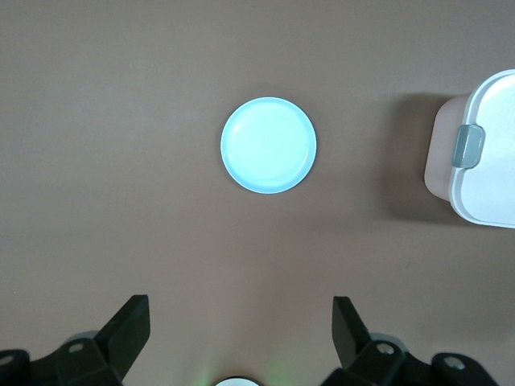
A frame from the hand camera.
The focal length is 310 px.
(1) how wide would u say the light blue plate is
I need it in cm.
Solution: 18.5 cm.
